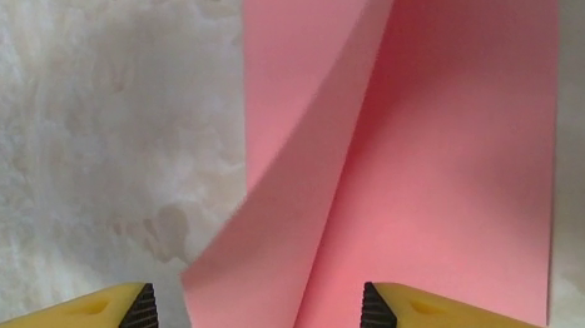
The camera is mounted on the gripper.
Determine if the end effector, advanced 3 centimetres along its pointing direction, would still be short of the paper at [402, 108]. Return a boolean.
True
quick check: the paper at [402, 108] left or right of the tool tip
Right.
